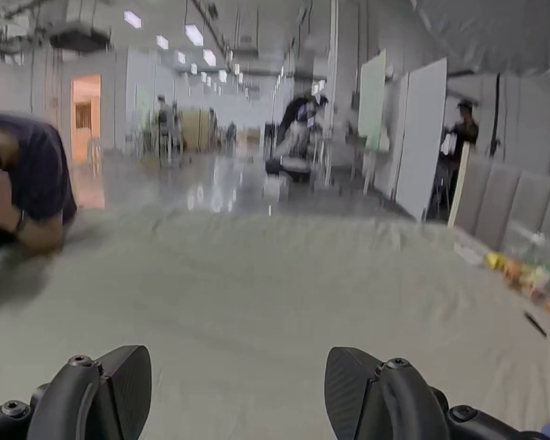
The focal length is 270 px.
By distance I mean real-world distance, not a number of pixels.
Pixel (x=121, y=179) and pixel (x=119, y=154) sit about 2.76m from each other.
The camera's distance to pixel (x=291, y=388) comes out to 0.32m.
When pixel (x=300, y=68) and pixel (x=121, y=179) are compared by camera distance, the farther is pixel (x=300, y=68).
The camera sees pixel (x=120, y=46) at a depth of 5.43m.
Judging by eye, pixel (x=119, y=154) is 5.95m from the camera.
